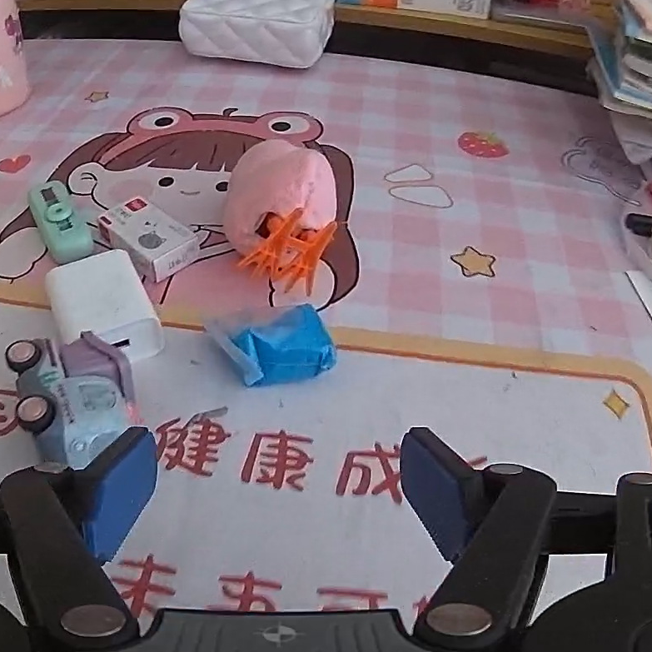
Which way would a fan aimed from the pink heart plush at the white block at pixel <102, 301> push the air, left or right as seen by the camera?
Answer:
Left.
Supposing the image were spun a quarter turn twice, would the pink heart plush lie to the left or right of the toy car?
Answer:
Left.
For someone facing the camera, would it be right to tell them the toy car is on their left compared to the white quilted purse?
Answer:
No.
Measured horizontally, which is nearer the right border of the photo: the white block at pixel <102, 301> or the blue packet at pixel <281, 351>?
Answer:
The blue packet.
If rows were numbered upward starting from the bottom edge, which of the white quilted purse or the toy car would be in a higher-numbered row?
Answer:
The white quilted purse.
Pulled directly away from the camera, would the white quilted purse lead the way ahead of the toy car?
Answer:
Yes.
